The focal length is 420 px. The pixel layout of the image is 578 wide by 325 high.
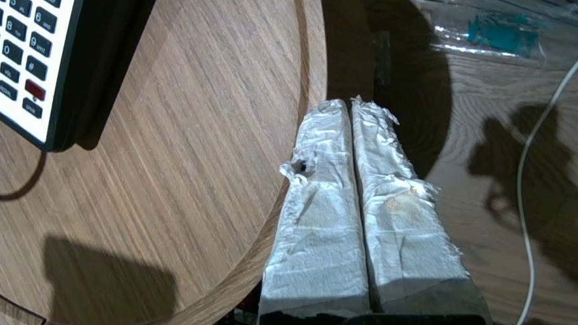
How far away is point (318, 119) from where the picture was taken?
0.112m

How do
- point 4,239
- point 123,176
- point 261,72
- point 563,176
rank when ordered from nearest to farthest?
point 261,72, point 123,176, point 4,239, point 563,176

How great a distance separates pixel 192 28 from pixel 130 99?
0.065 meters

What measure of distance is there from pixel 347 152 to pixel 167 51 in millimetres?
195

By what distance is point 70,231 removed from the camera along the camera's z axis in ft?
1.031

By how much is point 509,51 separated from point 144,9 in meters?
0.602

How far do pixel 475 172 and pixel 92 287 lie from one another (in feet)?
2.224

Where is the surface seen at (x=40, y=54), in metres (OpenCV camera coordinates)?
(-0.144, -0.063, 0.246)

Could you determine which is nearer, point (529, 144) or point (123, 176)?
point (123, 176)

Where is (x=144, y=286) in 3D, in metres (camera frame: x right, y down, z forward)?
(-0.098, 0.084, 0.295)

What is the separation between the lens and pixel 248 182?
0.825ft

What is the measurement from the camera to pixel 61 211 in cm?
31.5

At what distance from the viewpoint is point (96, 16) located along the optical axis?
0.235 metres

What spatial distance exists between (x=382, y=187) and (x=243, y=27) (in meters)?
0.175

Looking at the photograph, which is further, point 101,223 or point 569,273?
point 569,273

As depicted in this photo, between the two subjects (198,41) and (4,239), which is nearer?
(198,41)

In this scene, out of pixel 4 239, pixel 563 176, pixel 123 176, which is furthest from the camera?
pixel 563 176

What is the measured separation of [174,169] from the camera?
10.68 inches

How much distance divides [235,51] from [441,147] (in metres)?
0.633

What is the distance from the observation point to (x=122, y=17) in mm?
249

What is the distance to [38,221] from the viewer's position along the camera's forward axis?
1.067ft

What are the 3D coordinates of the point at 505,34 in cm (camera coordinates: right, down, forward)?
(33.9, -19.9, 62.6)

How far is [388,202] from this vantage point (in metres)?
0.088
